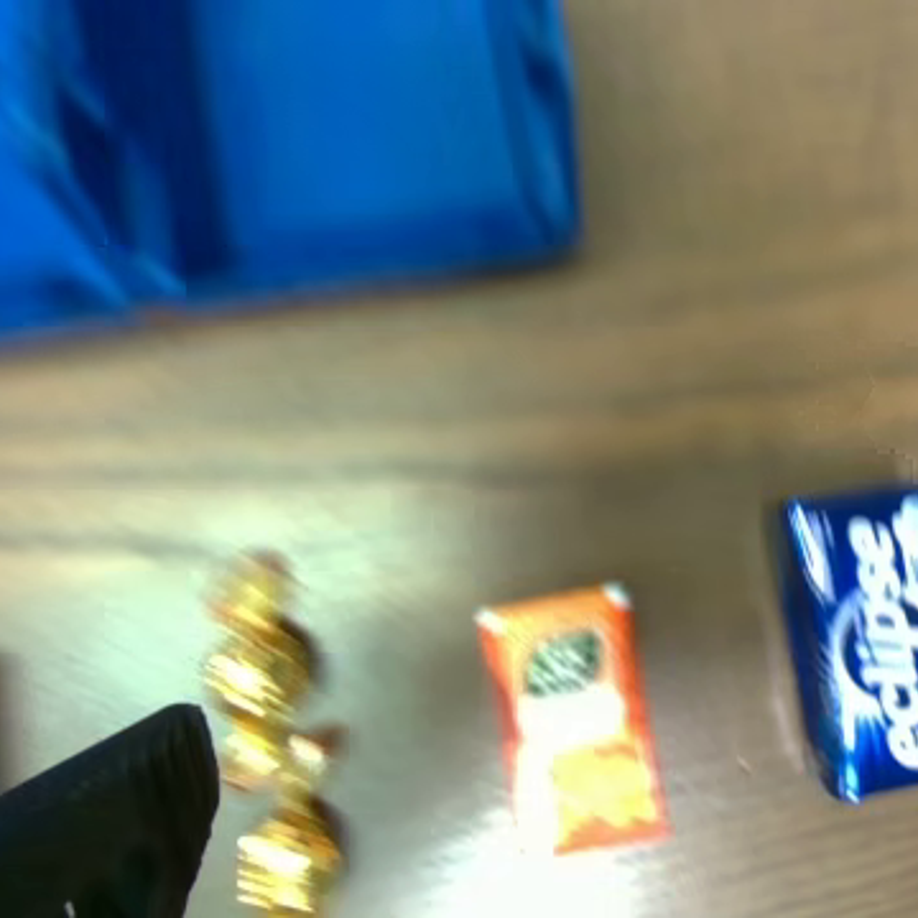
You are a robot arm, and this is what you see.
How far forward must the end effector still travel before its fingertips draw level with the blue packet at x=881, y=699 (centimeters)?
Something like 9.7 centimeters.

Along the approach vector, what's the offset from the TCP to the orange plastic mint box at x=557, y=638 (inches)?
The orange plastic mint box at x=557, y=638 is 3.8 inches ahead.

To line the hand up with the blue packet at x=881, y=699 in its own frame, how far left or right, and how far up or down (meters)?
The sideways and vertical offset from the gripper's axis to the blue packet at x=881, y=699 is 0.072 meters to the right and 0.075 meters down.

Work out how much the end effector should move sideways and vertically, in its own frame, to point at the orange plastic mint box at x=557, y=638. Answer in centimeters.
To line the gripper up with the orange plastic mint box at x=557, y=638 in its own frame, it should move 1.1 centimeters to the left and 6.0 centimeters down.

